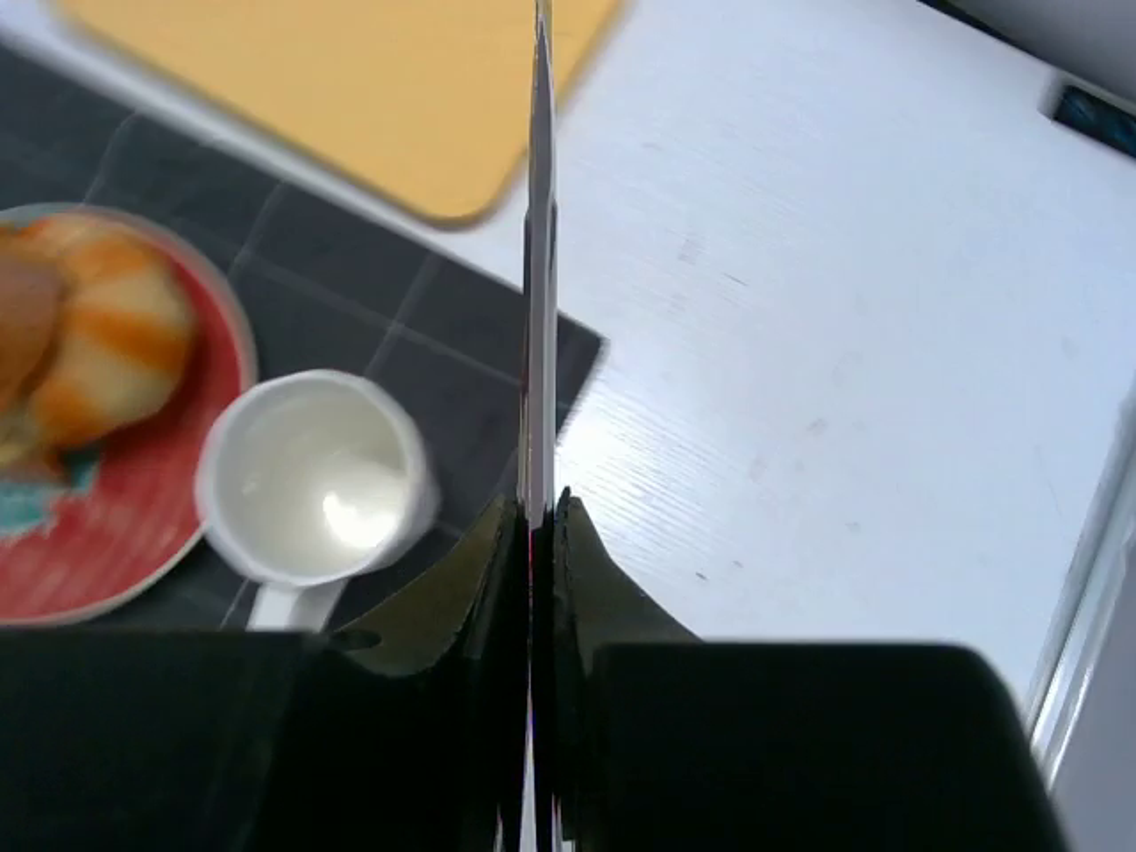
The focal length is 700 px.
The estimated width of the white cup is 85 mm.
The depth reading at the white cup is 309 mm.
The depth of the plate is 351 mm.
